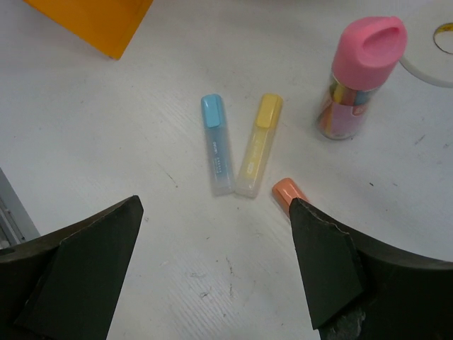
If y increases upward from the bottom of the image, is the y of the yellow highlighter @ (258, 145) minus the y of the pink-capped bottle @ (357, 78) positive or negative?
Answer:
Negative
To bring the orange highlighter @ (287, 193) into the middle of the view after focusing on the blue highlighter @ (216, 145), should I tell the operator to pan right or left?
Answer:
Right
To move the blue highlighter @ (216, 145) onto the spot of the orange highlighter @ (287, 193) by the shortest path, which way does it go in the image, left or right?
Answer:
Right
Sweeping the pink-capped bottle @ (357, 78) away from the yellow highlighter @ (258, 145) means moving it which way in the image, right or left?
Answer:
Right
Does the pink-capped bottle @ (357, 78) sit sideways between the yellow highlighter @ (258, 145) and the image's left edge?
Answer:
No
